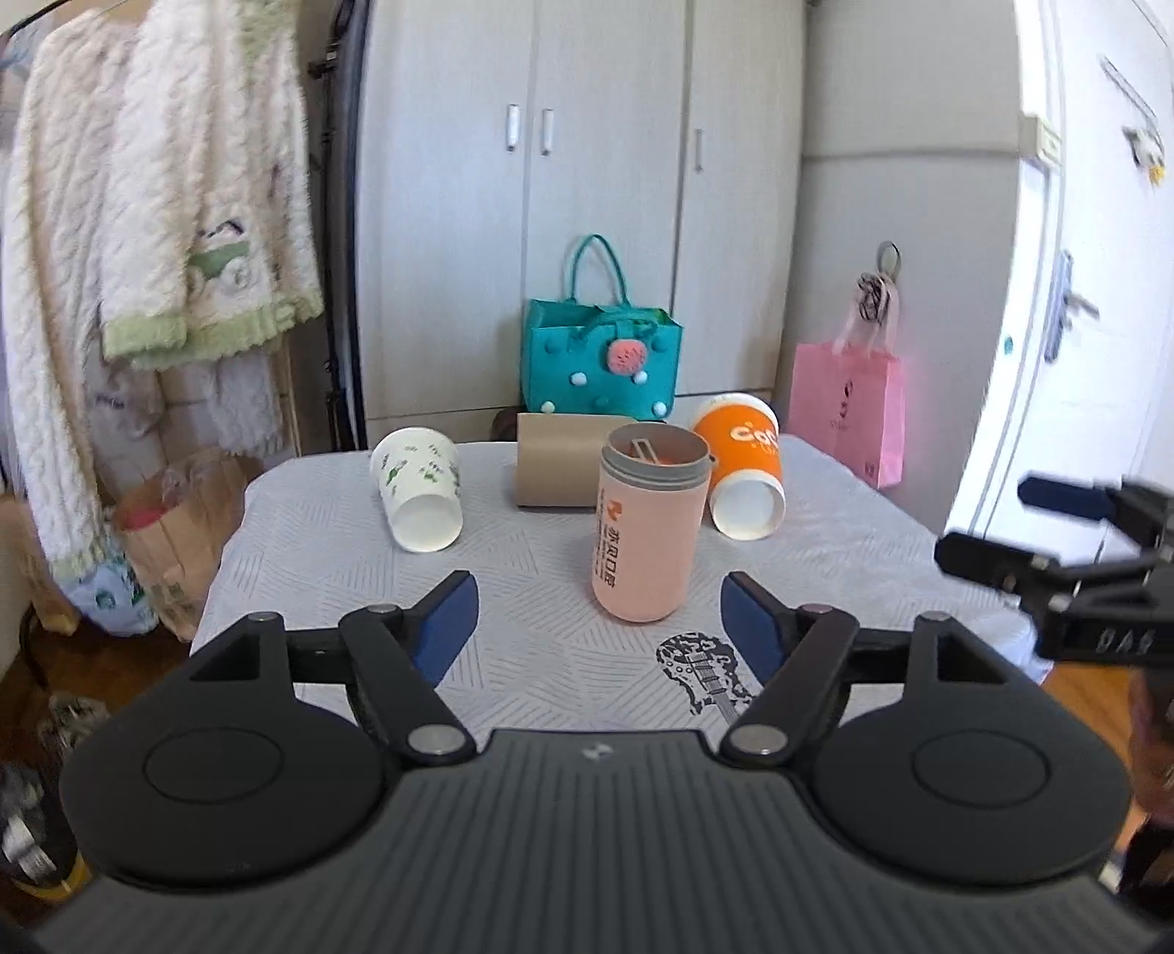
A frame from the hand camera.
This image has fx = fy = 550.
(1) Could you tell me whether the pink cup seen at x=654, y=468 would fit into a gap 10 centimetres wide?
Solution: yes
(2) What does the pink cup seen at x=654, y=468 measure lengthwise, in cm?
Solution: 11.9 centimetres
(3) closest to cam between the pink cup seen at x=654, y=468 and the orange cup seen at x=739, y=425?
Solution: the pink cup
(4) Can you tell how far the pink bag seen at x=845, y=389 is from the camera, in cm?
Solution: 106.2 centimetres
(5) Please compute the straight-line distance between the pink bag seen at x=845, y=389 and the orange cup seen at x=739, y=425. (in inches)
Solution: 28.9 inches
